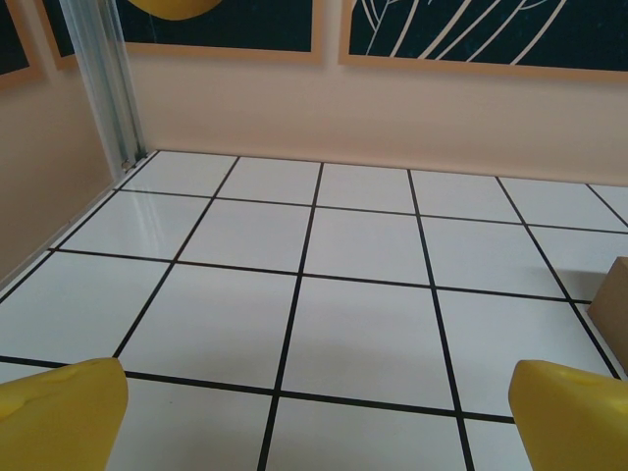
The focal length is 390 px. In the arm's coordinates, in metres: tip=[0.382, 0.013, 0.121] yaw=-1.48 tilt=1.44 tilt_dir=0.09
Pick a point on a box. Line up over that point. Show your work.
Box: pixel (609, 306)
Going straight down, the gripper lands: below the picture
Offset right in the picture ≈ 0.198 m
Offset up in the picture ≈ 0.128 m
Picture right, in the arm's axes = (cos(yaw), sin(yaw)) = (cos(-1.48), sin(-1.48)) = (0.091, -0.996)
Picture up, in the arm's axes = (-sin(yaw), cos(yaw)) = (0.996, 0.091)
Move = offset right × picture right + offset up × picture up = 0.198 × (0.091, -0.996) + 0.128 × (0.996, 0.091) = (0.146, -0.186) m
New position = tip + move = (0.382, 0.013) + (0.146, -0.186) = (0.528, -0.173) m
Length of the move = √(0.146² + (-0.186)²) = 0.236 m
Already lined up (within 0.02 m)? 0.236 ≥ 0.02, so no
